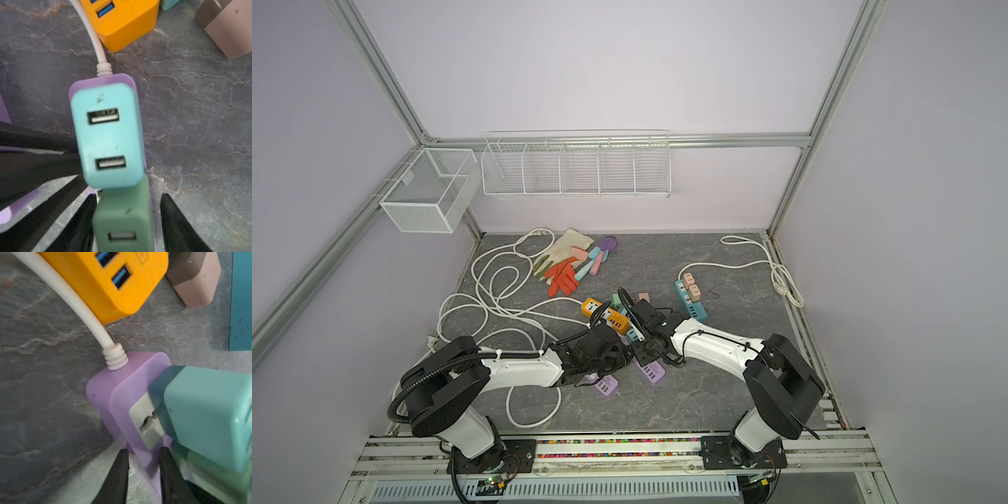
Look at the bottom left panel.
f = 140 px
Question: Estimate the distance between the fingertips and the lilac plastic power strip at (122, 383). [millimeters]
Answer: It measures 54mm.

